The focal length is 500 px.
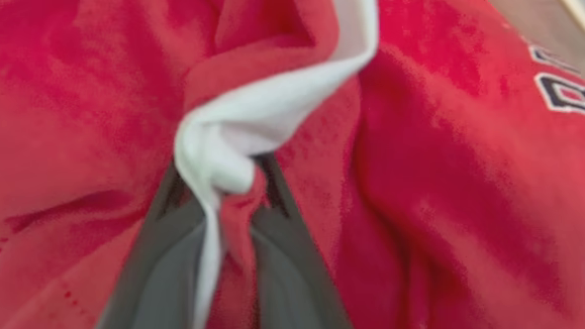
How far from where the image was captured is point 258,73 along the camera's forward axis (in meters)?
0.09

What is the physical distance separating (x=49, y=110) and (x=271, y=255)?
0.06 meters

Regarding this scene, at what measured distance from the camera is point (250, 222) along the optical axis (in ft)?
0.27

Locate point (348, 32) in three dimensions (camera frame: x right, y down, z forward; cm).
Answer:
(1.0, -2.4, 8.8)

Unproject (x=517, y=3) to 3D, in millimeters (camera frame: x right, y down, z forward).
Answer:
(63, -46, 145)

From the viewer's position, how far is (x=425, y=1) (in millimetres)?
112

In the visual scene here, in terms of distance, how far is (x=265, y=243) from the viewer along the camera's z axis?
79mm

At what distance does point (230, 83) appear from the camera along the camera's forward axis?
8.6 cm

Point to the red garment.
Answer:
[461, 175]

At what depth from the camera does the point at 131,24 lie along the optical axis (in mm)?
97

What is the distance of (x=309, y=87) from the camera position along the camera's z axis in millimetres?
85

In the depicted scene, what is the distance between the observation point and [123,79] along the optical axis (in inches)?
3.92
